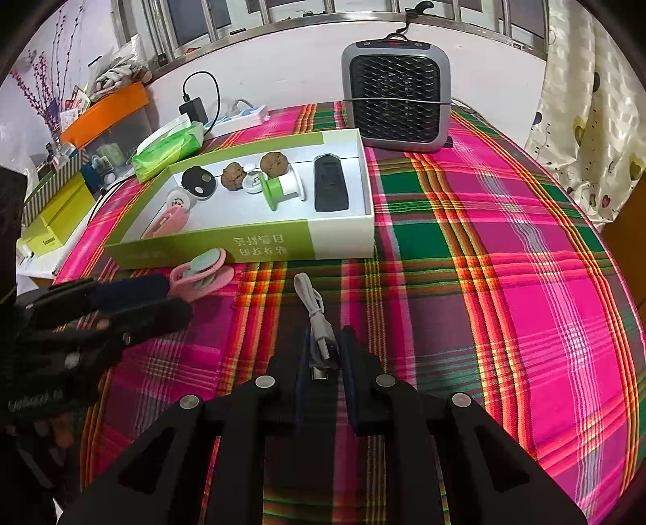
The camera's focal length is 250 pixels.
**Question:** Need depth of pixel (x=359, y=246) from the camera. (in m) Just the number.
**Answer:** 0.152

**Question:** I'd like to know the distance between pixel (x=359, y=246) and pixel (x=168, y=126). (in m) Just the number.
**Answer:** 0.412

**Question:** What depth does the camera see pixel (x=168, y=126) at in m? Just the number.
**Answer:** 0.320

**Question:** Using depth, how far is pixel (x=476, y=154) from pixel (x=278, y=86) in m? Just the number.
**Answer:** 0.452

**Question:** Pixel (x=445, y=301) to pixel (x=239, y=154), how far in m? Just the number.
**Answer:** 0.250

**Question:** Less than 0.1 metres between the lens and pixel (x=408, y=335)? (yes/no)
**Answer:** no

